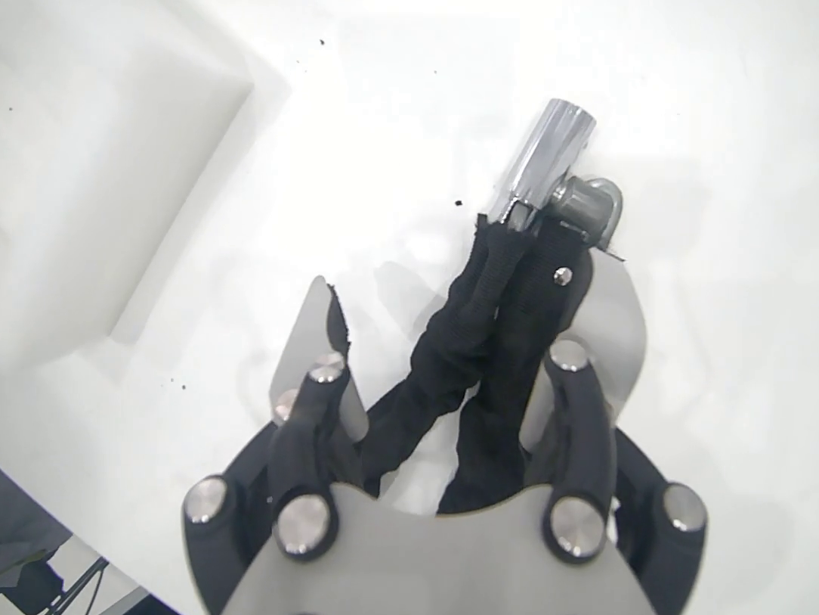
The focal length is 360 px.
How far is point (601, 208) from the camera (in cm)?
11.6
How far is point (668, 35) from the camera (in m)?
0.118
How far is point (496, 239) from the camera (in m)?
0.116
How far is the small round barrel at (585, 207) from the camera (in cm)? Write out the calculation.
Real size ≈ 1.9 cm
Edges: (576, 228), (598, 178)
Size in the image = √((598 − 576)² + (228 − 178)²) = 55 px
Depth = focal length × real size / size in the image = 360 × 1.9 / 55 = 12.4 cm
